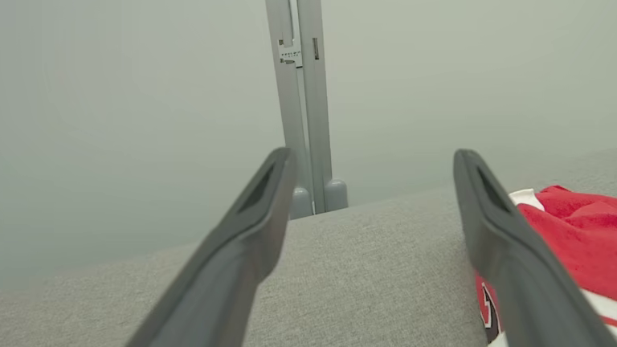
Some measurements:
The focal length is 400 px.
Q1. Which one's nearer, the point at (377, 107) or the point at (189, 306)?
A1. the point at (189, 306)

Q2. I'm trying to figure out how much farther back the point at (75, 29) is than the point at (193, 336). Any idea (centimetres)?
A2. ~47.1 cm

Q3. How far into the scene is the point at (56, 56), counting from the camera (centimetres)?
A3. ~54.7 cm

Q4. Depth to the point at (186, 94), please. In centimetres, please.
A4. ~60.3 cm

